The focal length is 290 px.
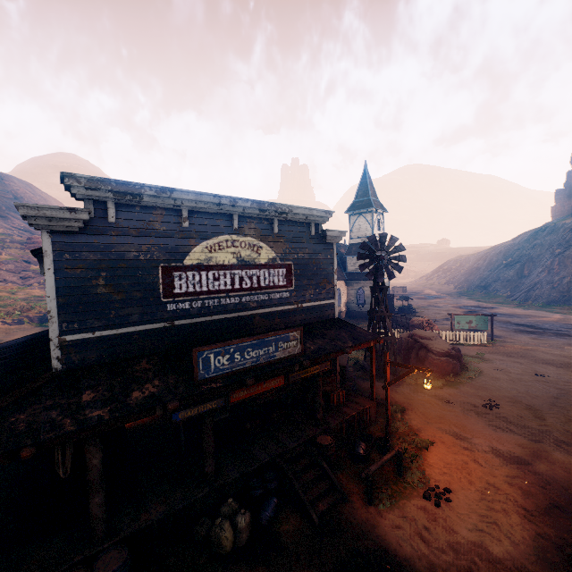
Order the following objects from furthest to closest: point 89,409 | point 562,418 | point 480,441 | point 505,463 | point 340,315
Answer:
point 340,315
point 562,418
point 480,441
point 505,463
point 89,409

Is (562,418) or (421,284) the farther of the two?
(421,284)

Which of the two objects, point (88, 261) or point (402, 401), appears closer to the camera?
point (88, 261)

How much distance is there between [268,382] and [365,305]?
29110mm

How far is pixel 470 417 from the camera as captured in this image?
12109 millimetres

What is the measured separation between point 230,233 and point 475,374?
16367mm

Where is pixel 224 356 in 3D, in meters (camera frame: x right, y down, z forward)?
(-1.59, 1.82, 7.41)

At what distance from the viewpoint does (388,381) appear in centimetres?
1051

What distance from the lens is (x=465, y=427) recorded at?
11.4m

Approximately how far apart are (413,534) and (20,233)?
225ft

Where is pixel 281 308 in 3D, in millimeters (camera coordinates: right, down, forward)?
(-155, 879, 11031)

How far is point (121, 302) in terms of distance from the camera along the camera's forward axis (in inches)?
302

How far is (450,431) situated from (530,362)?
11.9 m

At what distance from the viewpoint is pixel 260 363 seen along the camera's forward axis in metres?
8.09

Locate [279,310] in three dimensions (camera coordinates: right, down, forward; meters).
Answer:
(-0.26, 0.94, 10.97)

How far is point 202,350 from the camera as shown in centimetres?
700

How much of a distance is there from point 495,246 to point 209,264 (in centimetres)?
8206

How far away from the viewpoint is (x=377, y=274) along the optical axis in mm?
16266

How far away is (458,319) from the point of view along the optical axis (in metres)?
24.2

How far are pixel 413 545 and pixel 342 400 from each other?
5.06 meters

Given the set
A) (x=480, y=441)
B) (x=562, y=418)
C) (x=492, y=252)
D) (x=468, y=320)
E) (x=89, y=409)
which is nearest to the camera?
(x=89, y=409)

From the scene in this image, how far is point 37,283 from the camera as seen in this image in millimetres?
36812

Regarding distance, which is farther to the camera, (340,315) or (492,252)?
(492,252)
